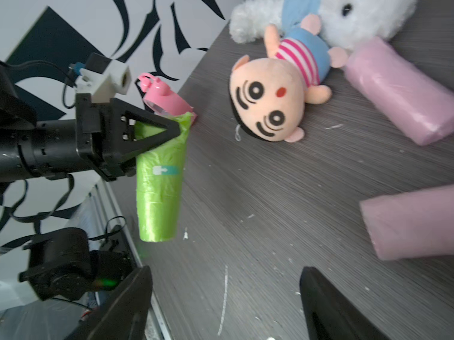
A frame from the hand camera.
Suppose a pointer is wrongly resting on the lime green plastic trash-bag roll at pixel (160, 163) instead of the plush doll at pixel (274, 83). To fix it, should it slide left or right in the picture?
right
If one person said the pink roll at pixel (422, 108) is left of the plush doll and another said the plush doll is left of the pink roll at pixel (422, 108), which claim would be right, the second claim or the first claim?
the second claim
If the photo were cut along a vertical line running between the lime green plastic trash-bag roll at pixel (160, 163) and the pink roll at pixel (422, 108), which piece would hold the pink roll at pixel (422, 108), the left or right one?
right
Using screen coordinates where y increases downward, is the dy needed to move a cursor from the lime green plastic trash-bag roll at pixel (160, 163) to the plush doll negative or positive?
negative
